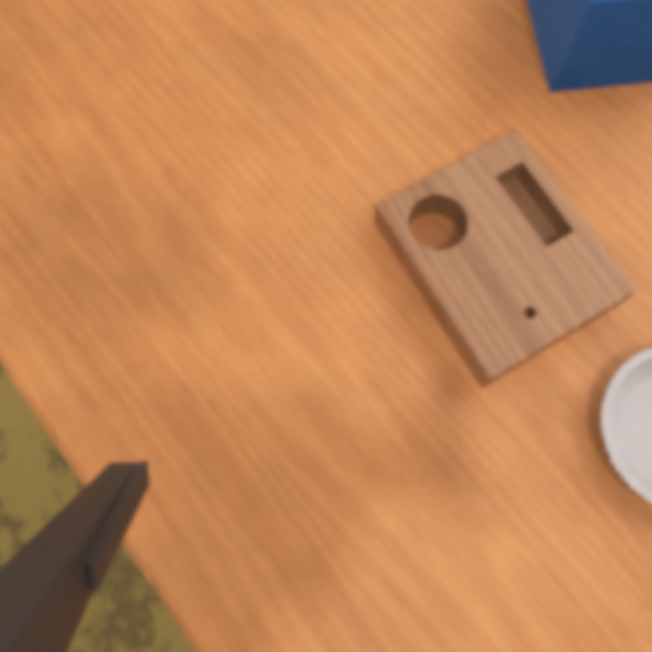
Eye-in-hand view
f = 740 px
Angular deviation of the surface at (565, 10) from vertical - 0°
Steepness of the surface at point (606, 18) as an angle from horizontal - 90°
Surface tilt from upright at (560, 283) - 90°
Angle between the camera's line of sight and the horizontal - 75°
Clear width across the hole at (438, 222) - 1 inch
